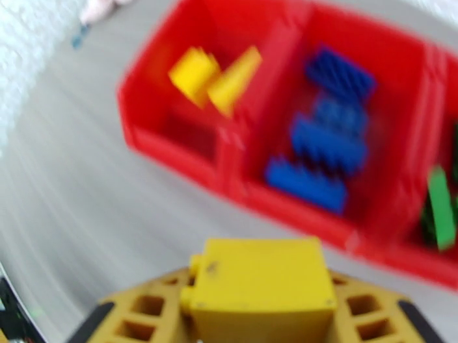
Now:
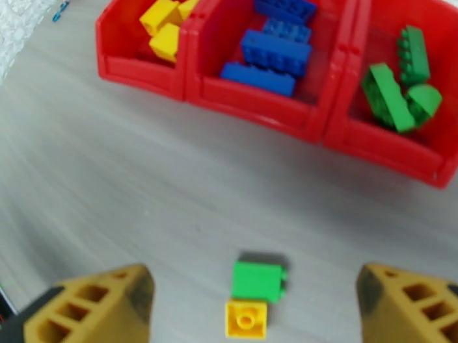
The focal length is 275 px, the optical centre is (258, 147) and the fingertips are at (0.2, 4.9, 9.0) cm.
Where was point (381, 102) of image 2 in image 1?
[428, 210]
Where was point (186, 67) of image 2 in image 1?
[230, 176]
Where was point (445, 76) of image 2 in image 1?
out of view
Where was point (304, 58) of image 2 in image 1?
[358, 161]
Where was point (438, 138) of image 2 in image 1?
out of view
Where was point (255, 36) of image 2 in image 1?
[307, 129]
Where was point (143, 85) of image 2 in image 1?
[179, 172]
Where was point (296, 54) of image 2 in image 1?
[351, 155]
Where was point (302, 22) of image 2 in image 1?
[359, 103]
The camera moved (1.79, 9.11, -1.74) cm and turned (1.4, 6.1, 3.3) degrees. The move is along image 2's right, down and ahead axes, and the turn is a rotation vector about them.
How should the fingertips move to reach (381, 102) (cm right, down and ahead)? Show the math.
Same point in image 1: (428, 210)
Lens distortion: too large to triangulate
Depth by eye: about 22.0 cm
Right of the camera: about 10.8 cm
Down from the camera: about -3.9 cm
From the fingertips = (right, down, depth) - fingertips = (10.8, -3.9, 22.0) - (0.2, 4.9, 9.0) = (10.6, -8.8, 13.0) cm
Would closing now pinch that exact spot? no
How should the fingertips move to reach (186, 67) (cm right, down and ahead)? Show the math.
Same point in image 1: (230, 176)
Lens distortion: small
Without the rotation = (230, 176) rotated by (-1.4, -6.1, -3.3) degrees = (202, 186)
Disparity in y = 186 - 67 = 119 px
Pixels from centre = 186 - 147 = 39 px
Depth = (focal length * move down - pixels from centre * move ahead) / disparity = (275 * 9.11 - 39 * (-1.74)) / 119 = (2505.25 - (-67.86)) / 119 = 2573.11 / 119 = 21.6 cm
Right of the camera: about -6.1 cm
Down from the camera: about -6.6 cm
From the fingertips = (right, down, depth) - fingertips = (-6.1, -6.6, 21.6) - (0.2, 4.9, 9.0) = (-6.3, -11.5, 12.6) cm
Would closing now pinch that exact spot? no
